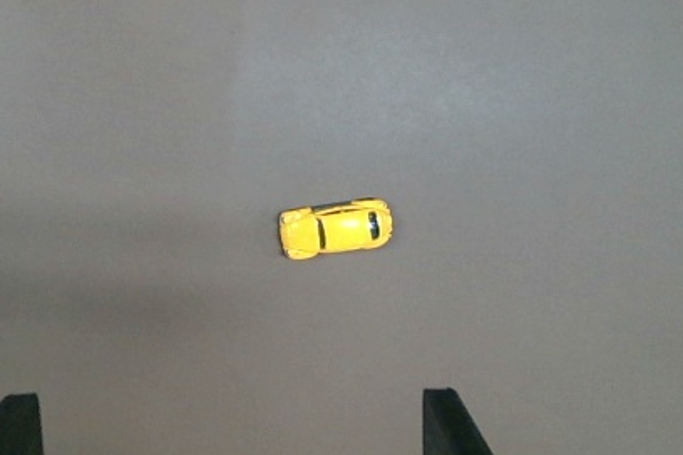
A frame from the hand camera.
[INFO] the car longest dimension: 0.105 m
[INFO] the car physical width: 0.042 m
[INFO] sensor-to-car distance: 0.602 m
